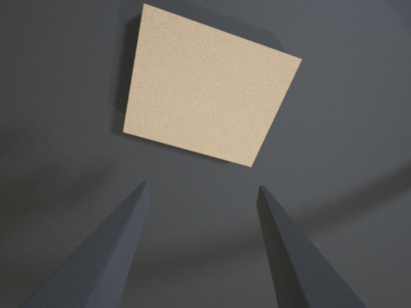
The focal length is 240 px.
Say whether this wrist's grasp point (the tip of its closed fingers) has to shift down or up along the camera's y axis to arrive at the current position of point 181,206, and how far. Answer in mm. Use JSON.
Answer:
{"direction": "down", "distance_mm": 79}

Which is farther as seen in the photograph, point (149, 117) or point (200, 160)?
point (200, 160)

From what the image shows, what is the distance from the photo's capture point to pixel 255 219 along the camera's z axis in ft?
1.592

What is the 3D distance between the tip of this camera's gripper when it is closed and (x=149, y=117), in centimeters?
21.2

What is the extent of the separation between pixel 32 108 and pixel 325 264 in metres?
0.438

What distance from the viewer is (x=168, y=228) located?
497mm

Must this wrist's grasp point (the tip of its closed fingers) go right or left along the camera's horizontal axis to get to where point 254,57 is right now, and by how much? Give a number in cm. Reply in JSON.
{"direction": "right", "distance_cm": 5.9}

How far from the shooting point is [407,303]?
0.624 metres

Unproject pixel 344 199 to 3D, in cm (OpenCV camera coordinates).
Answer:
(26.4, 8.8, 46.1)

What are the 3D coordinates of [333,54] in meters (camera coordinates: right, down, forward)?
(0.178, -0.140, 0.337)

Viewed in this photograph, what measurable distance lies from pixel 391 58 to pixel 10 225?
73.5 centimetres

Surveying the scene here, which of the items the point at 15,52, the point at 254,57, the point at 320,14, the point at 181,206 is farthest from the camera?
the point at 181,206

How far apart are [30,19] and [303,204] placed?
1.716 ft

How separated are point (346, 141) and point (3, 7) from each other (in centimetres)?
53.0

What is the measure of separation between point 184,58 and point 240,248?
40.8 cm

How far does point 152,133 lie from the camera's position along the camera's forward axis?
0.338 m

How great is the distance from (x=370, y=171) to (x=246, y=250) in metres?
0.288

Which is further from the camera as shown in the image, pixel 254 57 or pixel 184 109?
pixel 184 109

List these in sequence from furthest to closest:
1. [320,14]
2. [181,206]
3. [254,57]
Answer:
[181,206] → [320,14] → [254,57]

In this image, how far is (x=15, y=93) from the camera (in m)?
0.364

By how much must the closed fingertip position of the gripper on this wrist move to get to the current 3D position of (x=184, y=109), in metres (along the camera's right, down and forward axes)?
(-0.027, -0.082, 0.179)

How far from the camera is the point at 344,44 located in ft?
1.088

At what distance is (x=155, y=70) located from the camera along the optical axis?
0.974 feet

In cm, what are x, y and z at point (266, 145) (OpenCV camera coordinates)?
(10.3, -1.6, 40.5)

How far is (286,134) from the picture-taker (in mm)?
396

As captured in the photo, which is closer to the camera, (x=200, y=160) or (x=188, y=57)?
(x=188, y=57)

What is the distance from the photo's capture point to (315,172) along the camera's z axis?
0.432 metres
